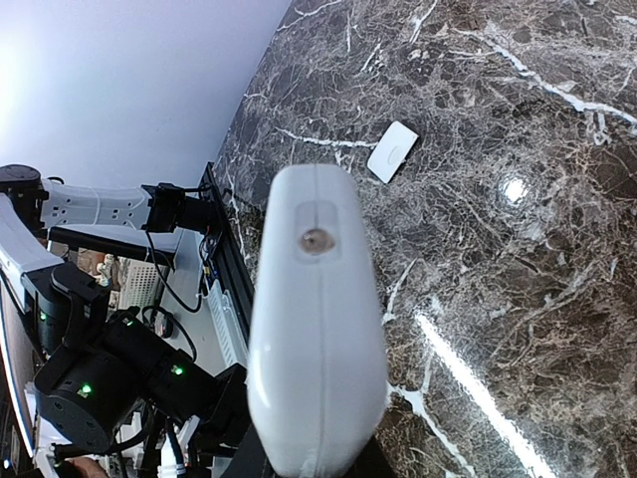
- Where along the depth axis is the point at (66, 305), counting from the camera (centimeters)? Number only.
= 23.0
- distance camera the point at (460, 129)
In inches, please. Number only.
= 8.8
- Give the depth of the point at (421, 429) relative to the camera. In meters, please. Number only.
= 0.071
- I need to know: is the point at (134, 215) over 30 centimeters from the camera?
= yes
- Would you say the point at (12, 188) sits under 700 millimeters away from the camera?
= yes
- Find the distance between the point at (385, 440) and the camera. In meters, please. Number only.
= 0.215
